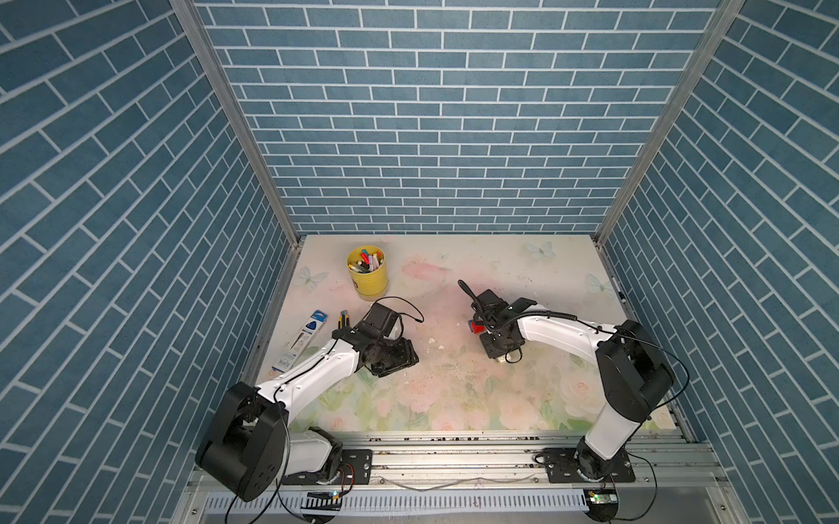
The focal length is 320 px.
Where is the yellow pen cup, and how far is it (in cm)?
(367, 265), 100.9 cm
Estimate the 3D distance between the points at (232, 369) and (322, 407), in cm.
28.8
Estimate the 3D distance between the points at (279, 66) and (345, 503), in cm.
105.1
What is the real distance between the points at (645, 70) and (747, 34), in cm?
18.8
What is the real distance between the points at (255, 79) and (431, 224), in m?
0.679
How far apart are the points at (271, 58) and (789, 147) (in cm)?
112.8
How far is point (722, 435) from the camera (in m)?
0.752
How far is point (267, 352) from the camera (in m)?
0.949
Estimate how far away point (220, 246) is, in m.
0.834
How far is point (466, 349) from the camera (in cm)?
94.7
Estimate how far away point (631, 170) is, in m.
1.043
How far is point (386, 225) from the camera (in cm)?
123.8
